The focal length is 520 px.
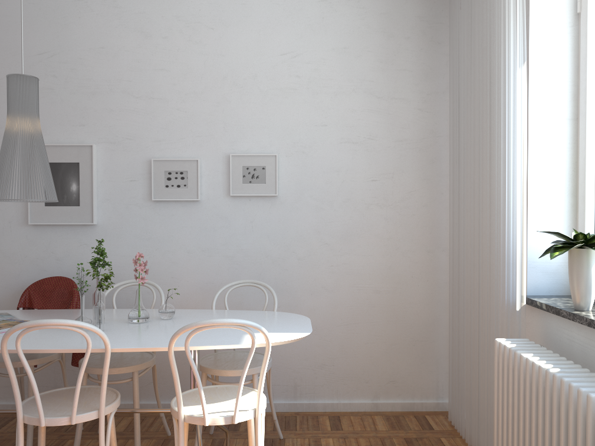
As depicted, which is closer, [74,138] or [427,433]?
[427,433]

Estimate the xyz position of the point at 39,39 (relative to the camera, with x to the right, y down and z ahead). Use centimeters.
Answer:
(-169, -120, 345)

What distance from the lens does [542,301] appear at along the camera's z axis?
2201mm

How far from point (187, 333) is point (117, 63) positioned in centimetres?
203

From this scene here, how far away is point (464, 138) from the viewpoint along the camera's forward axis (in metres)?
3.01

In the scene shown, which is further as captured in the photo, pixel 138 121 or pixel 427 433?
pixel 138 121

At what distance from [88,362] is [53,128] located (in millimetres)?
1598

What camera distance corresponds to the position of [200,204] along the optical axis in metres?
3.47

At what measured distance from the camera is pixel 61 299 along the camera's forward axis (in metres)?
3.21

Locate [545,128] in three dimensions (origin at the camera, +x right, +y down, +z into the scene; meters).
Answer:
(1.13, -0.43, 2.39)

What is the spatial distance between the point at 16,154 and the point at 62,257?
4.08ft

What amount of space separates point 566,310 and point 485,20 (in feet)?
5.09

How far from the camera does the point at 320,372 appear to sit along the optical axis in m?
3.49

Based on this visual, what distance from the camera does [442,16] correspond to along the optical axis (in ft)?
11.4

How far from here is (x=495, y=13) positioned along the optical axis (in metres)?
2.55

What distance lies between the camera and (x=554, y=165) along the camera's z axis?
2390 millimetres

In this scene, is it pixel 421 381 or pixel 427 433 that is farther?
pixel 421 381

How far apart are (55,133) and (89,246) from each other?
2.55 feet

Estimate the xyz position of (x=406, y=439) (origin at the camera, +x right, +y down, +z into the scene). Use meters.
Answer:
(0.63, 1.26, 3.03)

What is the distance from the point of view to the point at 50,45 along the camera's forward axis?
345 cm

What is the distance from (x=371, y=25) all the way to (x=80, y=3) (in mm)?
1916
